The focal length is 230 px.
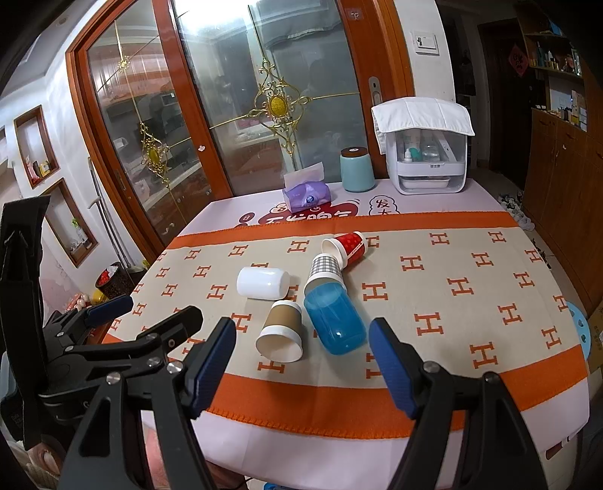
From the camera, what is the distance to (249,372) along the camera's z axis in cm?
34.3

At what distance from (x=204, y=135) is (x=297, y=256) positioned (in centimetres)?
68.2

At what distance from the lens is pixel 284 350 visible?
0.33 m

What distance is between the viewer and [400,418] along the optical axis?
0.769ft

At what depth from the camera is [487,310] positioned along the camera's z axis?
1.011 feet

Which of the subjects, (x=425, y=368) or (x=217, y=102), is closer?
(x=425, y=368)

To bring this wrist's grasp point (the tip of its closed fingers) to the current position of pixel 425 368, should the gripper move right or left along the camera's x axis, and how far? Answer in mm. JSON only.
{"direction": "right", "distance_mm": 51}

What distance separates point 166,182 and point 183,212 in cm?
36.2

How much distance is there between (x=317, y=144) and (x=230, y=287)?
2.033 feet

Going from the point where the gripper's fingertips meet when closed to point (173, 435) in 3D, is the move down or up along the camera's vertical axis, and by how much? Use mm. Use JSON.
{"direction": "down", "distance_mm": 19}

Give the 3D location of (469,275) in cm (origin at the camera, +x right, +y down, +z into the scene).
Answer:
(33.8, 3.3, 37.5)

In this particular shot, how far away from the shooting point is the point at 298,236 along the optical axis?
1.994ft

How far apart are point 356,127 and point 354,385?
2.629ft

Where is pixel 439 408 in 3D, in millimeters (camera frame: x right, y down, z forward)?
(49, 53, 59)

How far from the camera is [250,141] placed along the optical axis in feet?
2.68

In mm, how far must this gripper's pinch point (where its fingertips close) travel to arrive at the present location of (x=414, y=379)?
71

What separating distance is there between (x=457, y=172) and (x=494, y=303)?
442 mm

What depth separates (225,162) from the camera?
890 mm

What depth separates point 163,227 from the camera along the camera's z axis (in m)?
1.41

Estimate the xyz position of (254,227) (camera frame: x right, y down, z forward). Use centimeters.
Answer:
(-14.8, -9.7, 69.6)

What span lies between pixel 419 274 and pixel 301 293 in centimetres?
24.1

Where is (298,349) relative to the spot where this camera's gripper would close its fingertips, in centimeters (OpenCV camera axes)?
(-0.7, 9.6, 19.3)

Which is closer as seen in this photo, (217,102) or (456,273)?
(456,273)

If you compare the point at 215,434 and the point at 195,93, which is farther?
the point at 195,93

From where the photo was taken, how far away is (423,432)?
0.05 meters

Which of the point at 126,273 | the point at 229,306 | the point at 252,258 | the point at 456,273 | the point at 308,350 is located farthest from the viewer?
the point at 126,273

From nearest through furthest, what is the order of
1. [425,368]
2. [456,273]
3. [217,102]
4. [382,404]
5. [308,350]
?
[425,368] → [382,404] → [308,350] → [456,273] → [217,102]
